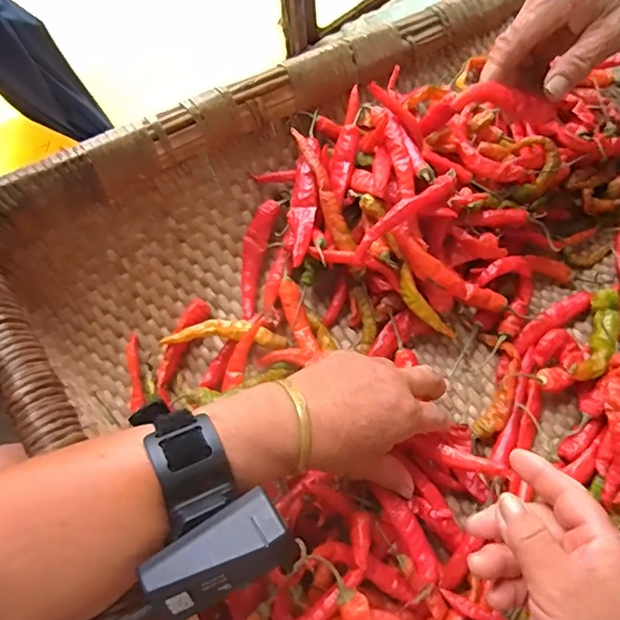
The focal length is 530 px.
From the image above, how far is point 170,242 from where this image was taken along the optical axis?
1.444ft

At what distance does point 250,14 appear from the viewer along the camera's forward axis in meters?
0.894

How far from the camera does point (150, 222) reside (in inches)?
16.80

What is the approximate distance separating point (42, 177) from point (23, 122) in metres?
0.452

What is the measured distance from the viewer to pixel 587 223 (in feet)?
1.498

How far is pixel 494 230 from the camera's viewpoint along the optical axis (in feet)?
1.385

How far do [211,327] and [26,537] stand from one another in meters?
0.213

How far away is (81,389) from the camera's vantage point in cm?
41.3

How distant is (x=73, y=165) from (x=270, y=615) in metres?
0.331

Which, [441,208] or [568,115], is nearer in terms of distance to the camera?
[441,208]

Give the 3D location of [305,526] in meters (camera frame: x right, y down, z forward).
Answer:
(-0.003, 0.151, 0.369)

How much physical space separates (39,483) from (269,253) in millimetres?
264

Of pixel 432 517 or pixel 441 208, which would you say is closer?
pixel 432 517

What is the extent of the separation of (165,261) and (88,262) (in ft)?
0.197

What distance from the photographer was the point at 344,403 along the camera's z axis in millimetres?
312

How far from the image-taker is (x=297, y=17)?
928 mm

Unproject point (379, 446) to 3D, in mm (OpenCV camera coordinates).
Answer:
(42, 82, 319)

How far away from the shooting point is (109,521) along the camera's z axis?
249mm

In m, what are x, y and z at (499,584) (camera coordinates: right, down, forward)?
(0.104, 0.150, 0.289)

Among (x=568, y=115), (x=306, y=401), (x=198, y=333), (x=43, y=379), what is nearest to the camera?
(x=306, y=401)

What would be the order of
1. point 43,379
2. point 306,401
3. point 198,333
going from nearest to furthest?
point 306,401 < point 43,379 < point 198,333

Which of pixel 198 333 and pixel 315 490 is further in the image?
pixel 198 333

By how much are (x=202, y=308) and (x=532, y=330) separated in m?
0.268
